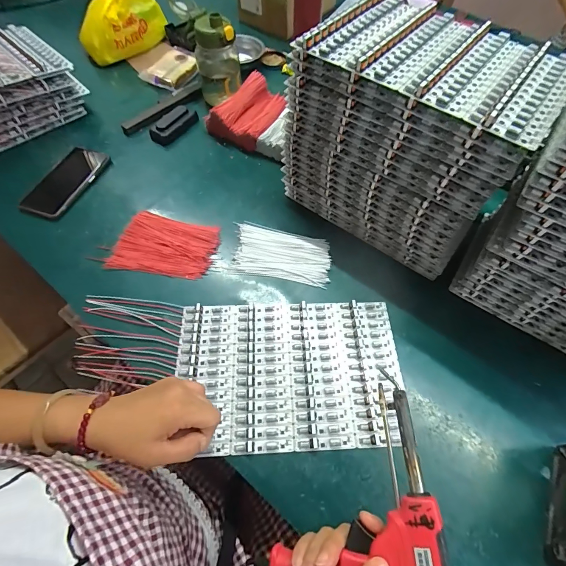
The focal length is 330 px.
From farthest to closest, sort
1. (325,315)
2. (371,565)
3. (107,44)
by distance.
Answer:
(107,44) → (325,315) → (371,565)

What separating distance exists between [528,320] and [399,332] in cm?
18.2

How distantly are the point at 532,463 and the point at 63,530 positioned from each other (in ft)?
1.61

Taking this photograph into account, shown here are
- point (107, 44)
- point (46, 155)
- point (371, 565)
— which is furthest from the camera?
point (107, 44)

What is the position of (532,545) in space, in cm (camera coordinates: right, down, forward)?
(27.5, 28.8, 35.9)

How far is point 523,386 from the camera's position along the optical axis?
442 millimetres

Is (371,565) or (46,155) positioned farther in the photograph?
(46,155)

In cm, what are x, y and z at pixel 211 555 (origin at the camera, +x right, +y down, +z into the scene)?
(-8.7, 33.2, 40.9)

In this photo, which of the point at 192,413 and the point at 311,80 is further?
the point at 311,80

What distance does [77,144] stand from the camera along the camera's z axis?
24.84 inches

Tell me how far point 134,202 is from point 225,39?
351 mm

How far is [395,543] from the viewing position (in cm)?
26.8

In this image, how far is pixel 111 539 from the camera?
0.822 ft

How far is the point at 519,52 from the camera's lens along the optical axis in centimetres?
38.6

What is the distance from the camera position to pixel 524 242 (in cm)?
37.0

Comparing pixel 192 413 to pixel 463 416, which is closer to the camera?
pixel 192 413

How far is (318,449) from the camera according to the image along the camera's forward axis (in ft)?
1.29

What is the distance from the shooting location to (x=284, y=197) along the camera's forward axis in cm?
60.4

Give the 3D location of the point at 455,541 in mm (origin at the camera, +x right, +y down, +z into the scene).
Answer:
(188, 280, 357)

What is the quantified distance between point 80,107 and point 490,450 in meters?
0.93

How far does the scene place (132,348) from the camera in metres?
0.45

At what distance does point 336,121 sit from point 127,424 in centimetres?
42.9

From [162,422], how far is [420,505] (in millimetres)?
237
